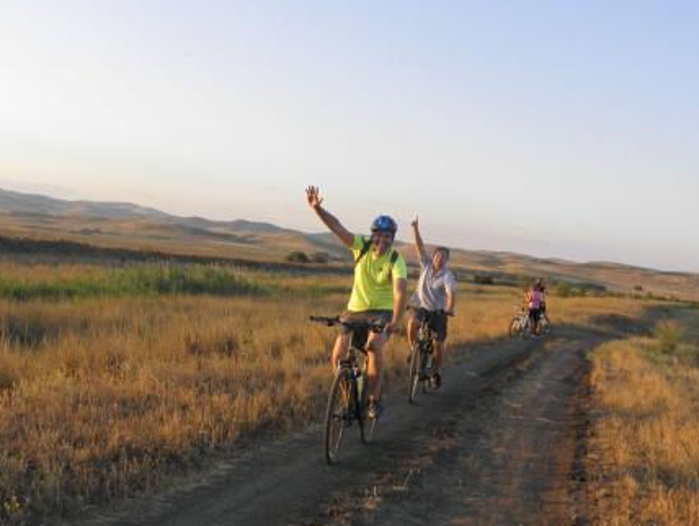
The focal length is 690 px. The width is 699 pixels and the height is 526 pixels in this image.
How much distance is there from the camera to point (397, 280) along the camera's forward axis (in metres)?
7.68

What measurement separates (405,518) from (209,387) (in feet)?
14.5

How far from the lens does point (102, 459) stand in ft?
20.8

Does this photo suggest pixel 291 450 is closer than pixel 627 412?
Yes

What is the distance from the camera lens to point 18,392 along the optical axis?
8093 mm

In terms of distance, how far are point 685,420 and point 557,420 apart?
73.5 inches

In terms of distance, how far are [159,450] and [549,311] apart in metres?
39.5

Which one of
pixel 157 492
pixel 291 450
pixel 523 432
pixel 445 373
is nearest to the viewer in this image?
pixel 157 492

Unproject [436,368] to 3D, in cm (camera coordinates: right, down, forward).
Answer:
(157, 190, 1227)

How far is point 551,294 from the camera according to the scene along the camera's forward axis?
228 feet

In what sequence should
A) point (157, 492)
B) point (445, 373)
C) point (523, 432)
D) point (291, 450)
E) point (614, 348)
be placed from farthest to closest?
1. point (614, 348)
2. point (445, 373)
3. point (523, 432)
4. point (291, 450)
5. point (157, 492)

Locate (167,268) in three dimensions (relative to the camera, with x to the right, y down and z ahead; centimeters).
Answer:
(-814, 30, 3097)

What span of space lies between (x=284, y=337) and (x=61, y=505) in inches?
382

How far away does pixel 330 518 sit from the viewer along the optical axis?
18.6 ft

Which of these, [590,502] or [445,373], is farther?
[445,373]

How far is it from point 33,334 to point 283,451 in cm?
866

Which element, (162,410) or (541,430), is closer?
(162,410)

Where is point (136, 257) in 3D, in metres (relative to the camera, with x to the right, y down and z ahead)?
(-18.49, -0.41, 60.19)

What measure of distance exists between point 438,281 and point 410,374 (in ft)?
5.90

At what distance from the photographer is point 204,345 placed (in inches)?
520

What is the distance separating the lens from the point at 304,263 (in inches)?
3137

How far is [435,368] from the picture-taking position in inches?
480

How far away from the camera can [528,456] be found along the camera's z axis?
8.30 metres
